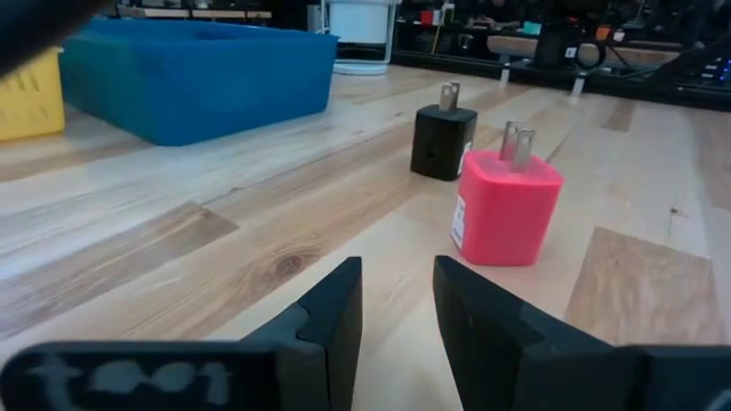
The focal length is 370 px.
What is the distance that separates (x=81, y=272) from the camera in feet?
0.457

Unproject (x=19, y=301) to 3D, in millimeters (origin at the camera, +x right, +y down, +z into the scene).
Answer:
(-119, 31, 125)

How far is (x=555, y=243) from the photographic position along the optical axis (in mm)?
178

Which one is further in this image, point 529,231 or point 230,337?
point 529,231

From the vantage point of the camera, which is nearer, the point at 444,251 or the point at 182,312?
the point at 182,312

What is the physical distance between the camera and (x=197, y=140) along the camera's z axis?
0.259 metres

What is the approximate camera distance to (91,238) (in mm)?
158

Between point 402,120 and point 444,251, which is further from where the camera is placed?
point 402,120

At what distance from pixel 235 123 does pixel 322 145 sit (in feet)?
0.228

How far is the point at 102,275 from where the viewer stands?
13.9cm

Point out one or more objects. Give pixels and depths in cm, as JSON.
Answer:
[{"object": "pink-red cube", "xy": [501, 211], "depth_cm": 14.9}, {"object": "small black block", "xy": [443, 139], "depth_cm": 22.2}]

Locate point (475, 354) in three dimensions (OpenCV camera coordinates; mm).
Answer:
(22, 30, 76)

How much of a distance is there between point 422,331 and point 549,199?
0.239ft

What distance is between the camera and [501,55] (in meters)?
0.611

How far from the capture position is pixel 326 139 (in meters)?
0.280

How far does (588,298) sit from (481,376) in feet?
0.315

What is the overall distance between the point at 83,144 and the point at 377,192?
0.659ft

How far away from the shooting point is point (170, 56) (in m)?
0.228
